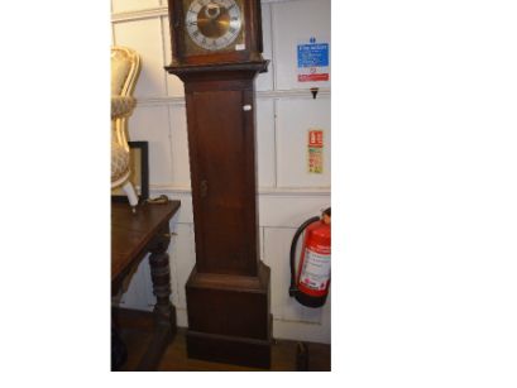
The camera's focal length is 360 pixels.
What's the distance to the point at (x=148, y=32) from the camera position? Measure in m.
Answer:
About 1.85 metres
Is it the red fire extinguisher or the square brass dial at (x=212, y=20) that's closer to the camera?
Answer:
The square brass dial
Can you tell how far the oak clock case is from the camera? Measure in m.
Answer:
About 1.59 metres
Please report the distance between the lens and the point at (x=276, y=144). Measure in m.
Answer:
About 1.82 metres
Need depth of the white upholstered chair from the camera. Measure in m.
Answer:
About 1.73 metres
